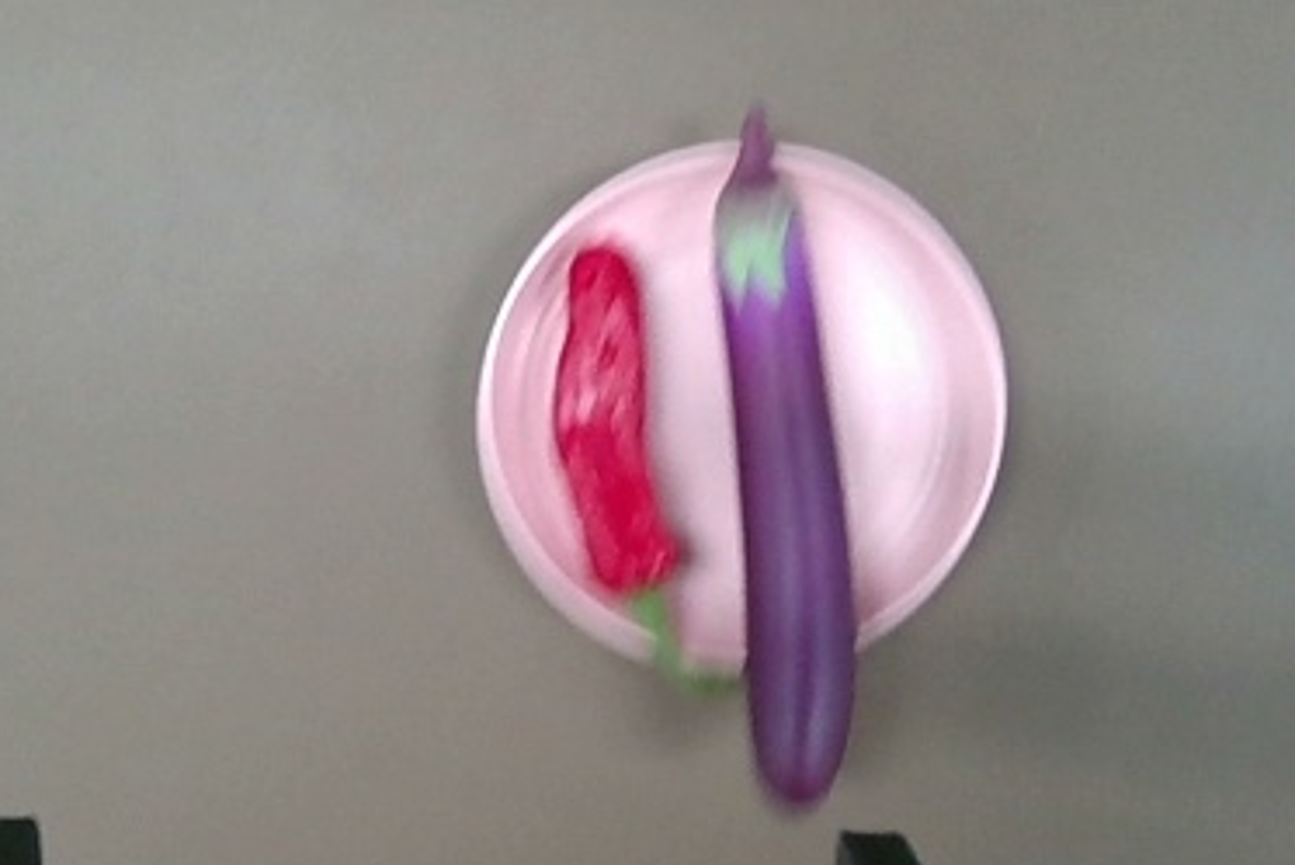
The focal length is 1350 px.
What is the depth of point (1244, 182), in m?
0.521
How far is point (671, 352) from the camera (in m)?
0.534
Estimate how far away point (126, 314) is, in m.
0.560
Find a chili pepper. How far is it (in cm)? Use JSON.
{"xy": [633, 550], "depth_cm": 51.6}
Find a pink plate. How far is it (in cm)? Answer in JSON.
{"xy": [911, 335], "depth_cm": 52.5}
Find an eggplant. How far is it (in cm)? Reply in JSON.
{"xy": [803, 630], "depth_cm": 48.0}
